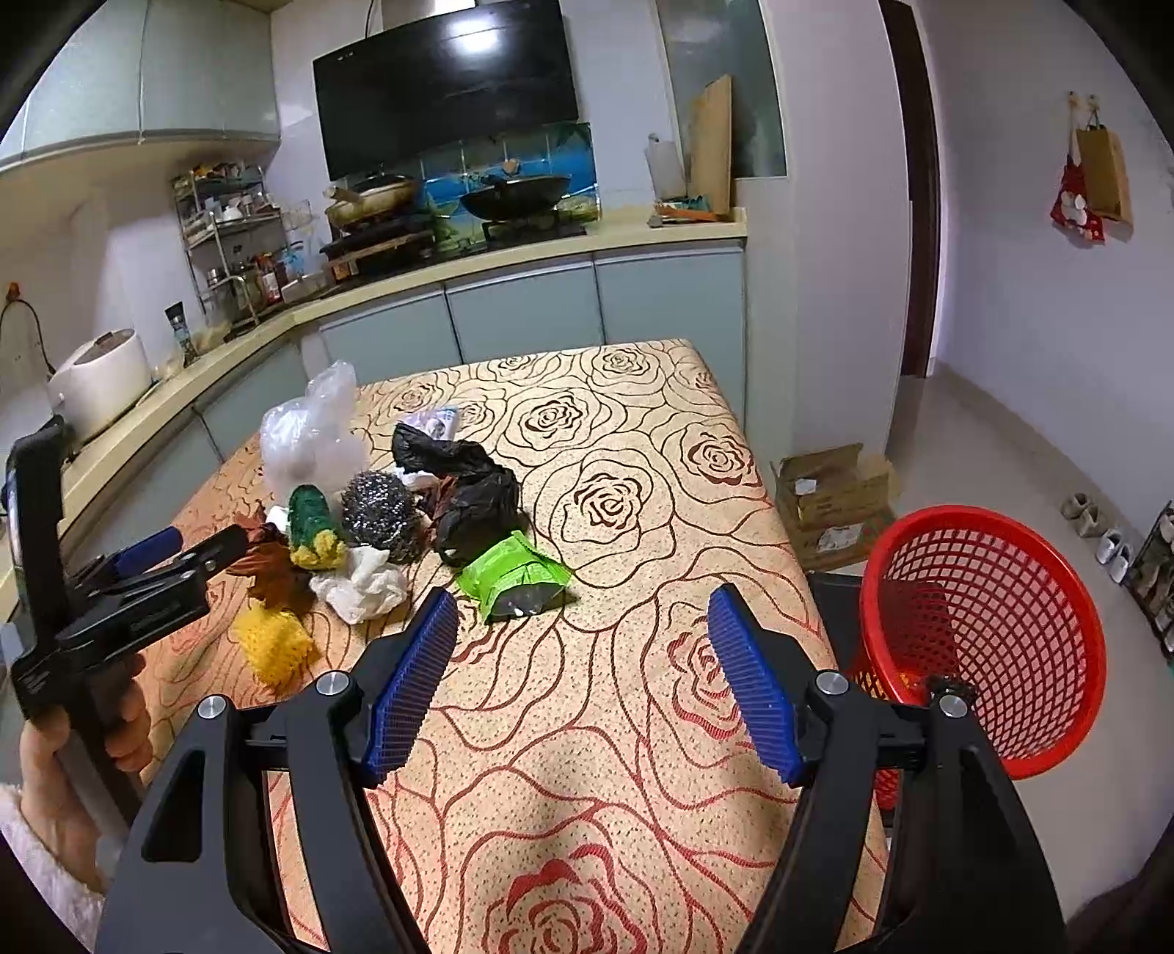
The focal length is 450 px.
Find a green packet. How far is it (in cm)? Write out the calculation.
Location: (511, 577)
Endpoints: (480, 607), (546, 557)
Size in the image = sqrt((546 - 480)^2 + (607 - 557)^2) = 83 px
True size: about 4.6 cm
Distance from the camera = focal length * true size / size in the image = 450 * 4.6 / 83 = 24.9 cm
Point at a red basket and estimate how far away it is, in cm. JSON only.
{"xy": [963, 591], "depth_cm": 26.6}
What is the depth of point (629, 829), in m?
0.14
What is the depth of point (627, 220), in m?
1.21
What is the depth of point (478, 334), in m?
1.04
